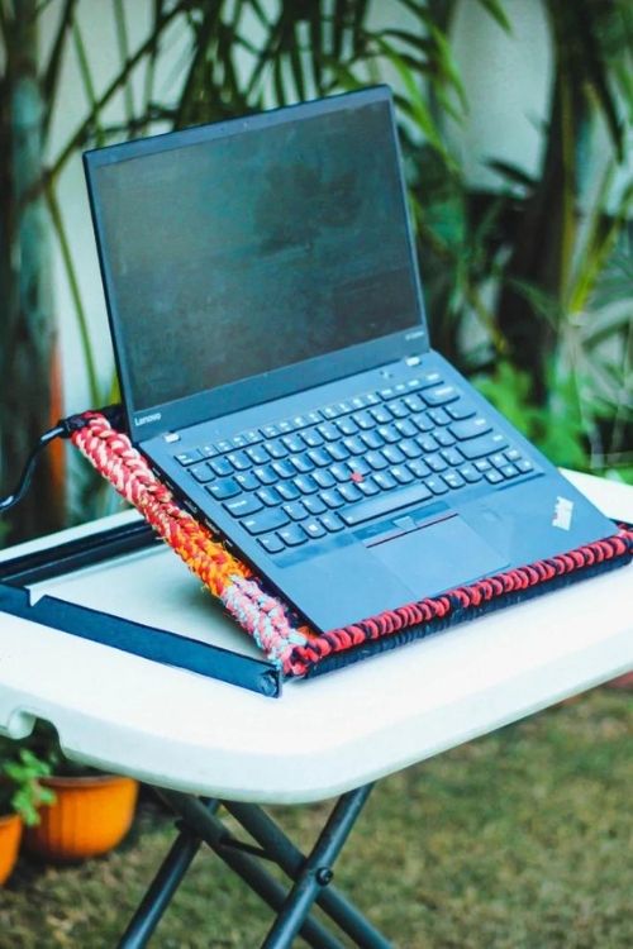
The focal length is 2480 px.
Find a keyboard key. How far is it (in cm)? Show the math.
Location: (385, 504)
Edges: (342, 518), (428, 490)
Apparent span = √((428 − 342)² + (518 − 490)²) = 90 px
Actual span ≈ 6.4 cm
Depth = focal length × actual span / apparent span = 2480 × 6.4 / 90 = 176.4 cm
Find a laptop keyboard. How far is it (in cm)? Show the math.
Location: (355, 461)
Edges: (205, 489), (501, 433)
Apparent span = √((501 − 205)² + (489 − 433)²) = 301 px
Actual span ≈ 21.6 cm
Depth = focal length × actual span / apparent span = 2480 × 21.6 / 301 = 178.0 cm
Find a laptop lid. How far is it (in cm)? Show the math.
Location: (256, 258)
Edges: (117, 352), (398, 160)
Apparent span = √((398 − 117)² + (352 − 160)²) = 340 px
Actual span ≈ 24.6 cm
Depth = focal length × actual span / apparent span = 2480 × 24.6 / 340 = 179.4 cm
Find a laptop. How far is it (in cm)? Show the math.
Location: (309, 363)
Edges: (165, 136), (450, 587)
Apparent span = √((450 − 165)² + (587 − 136)²) = 534 px
Actual span ≈ 38.3 cm
Depth = focal length × actual span / apparent span = 2480 × 38.3 / 534 = 177.9 cm
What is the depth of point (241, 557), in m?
1.680
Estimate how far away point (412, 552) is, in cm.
172.8
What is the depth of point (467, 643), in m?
1.681
